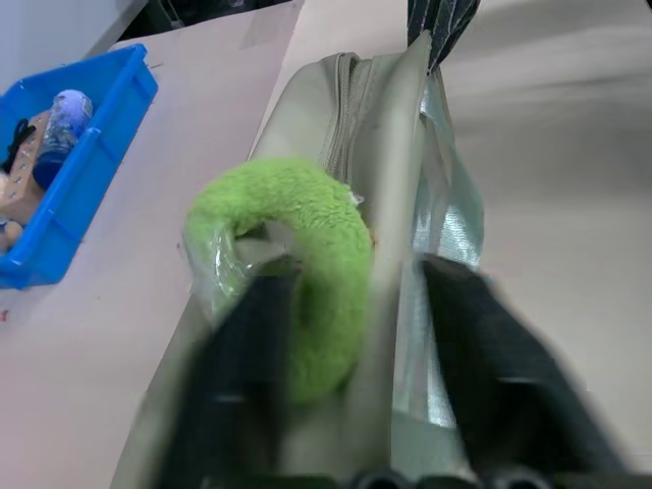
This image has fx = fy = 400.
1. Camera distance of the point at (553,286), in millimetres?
Around 254 millimetres.
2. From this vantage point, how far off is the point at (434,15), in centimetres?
Around 18.2 centimetres.
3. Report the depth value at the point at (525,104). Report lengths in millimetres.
Around 351 millimetres.
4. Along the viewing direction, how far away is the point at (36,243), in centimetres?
Around 36.5 centimetres.
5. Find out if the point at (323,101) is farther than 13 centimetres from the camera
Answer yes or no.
Yes.
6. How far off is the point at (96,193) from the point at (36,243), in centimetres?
Around 9.8 centimetres.
